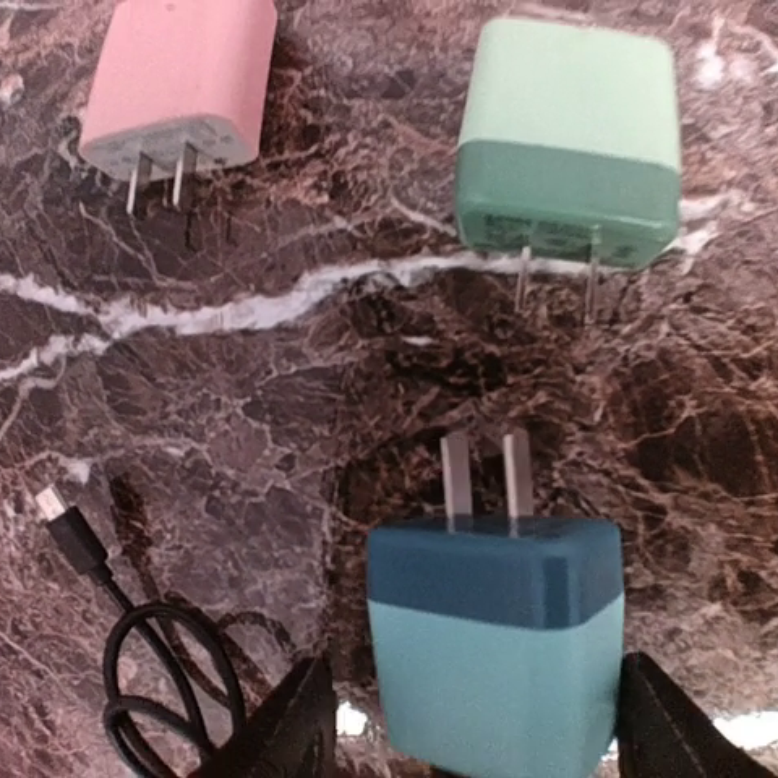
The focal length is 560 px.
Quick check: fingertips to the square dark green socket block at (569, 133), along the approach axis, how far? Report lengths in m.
About 0.037 m.
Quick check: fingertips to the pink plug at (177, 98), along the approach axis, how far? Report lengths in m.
About 0.047 m.
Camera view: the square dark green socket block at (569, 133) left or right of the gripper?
Right.
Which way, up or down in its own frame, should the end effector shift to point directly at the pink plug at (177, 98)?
Up.
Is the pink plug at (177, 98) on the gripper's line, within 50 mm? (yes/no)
No.
